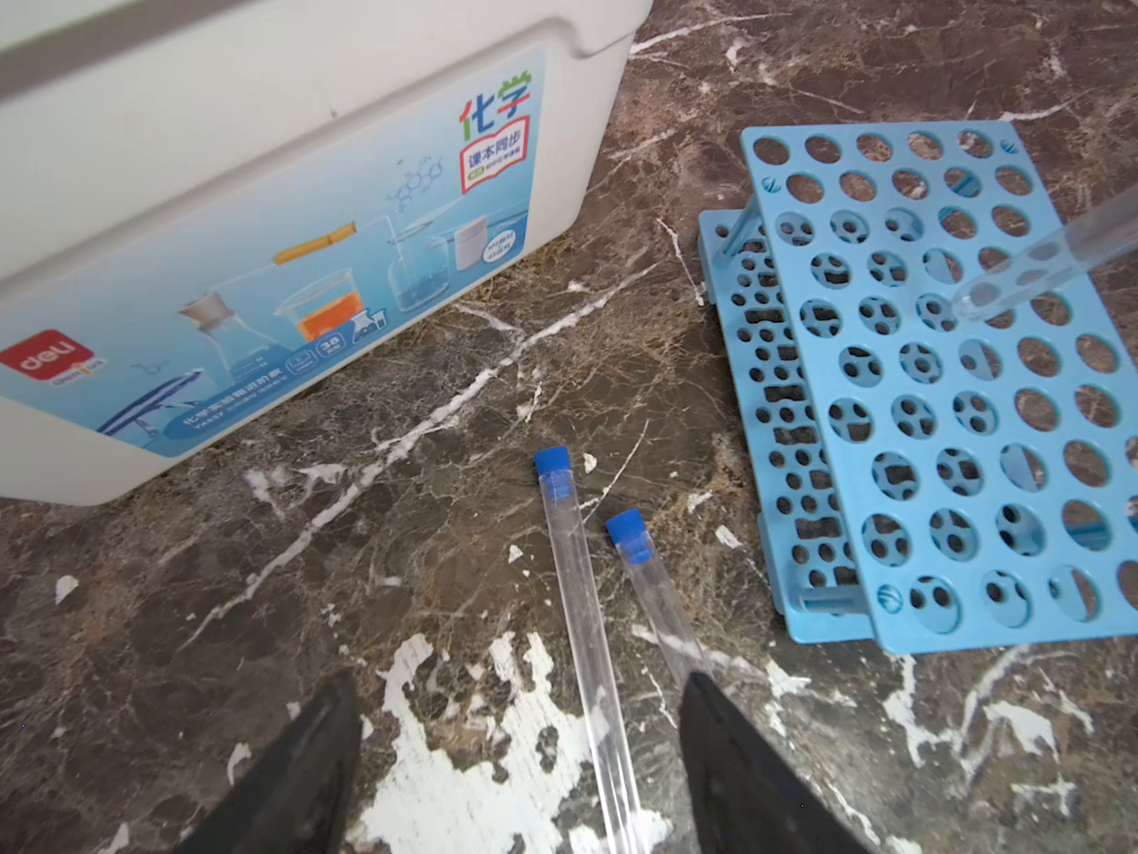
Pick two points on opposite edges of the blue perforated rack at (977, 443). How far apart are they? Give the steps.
Actual span ≈ 20.3 cm
Edge pixels: (900, 124), (1010, 643)
Span in pixels = √((1010 − 900)² + (643 − 124)²) = 531 px
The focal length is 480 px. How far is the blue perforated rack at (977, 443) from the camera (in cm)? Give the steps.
Distance from the camera = focal length × actual span ÷ span in pixels = 480 × 20.3 ÷ 531 = 18.4 cm
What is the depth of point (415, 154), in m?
0.15
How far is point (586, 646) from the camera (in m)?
0.20
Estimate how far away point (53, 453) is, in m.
0.16
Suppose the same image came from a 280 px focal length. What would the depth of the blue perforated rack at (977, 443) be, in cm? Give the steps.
Distance from the camera = focal length × actual span ÷ span in pixels = 280 × 20.3 ÷ 531 = 10.7 cm
